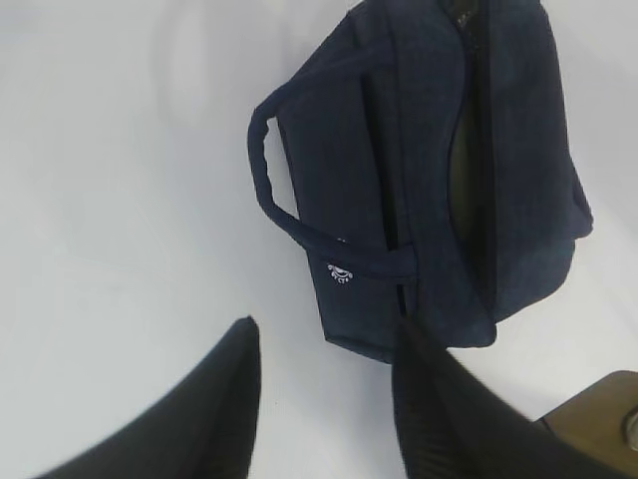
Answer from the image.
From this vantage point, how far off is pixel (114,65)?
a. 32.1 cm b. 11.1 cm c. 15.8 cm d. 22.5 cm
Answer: a. 32.1 cm
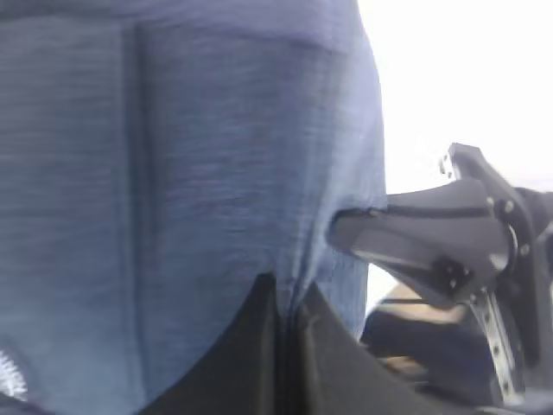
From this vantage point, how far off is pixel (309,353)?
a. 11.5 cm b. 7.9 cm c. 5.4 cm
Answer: b. 7.9 cm
